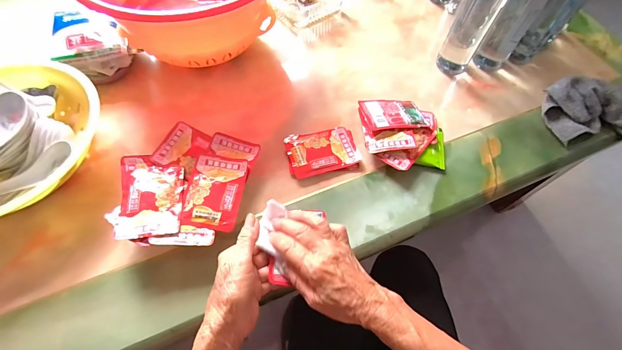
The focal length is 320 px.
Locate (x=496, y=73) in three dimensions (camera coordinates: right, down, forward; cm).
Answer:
(33.1, -18.1, 56.3)

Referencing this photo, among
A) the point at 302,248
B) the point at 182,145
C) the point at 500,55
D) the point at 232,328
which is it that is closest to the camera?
the point at 232,328

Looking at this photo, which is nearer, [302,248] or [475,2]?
[302,248]

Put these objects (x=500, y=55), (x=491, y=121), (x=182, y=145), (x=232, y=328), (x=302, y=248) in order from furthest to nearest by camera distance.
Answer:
(x=500, y=55)
(x=491, y=121)
(x=182, y=145)
(x=302, y=248)
(x=232, y=328)

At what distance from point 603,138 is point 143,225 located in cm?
68.2

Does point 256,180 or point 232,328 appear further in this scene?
point 256,180

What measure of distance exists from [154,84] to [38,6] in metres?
0.36

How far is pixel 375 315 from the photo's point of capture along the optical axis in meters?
0.31

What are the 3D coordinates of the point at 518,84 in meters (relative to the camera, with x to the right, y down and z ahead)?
(0.358, -0.155, 0.543)

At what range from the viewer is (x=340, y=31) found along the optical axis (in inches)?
24.12

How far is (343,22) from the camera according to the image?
2.044 feet

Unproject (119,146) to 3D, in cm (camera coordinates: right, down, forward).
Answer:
(-28.6, -4.2, 47.1)

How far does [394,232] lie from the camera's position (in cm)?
41.3

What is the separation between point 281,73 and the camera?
1.782 feet

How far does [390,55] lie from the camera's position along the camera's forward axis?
22.84 inches

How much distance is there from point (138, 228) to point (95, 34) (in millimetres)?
328

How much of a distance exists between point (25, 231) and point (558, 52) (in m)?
0.89

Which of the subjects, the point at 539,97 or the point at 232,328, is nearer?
the point at 232,328

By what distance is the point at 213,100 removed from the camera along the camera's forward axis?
518mm

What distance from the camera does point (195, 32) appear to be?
473mm

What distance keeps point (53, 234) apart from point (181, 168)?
176 mm

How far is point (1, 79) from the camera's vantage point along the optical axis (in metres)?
0.46

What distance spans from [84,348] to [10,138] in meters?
0.27
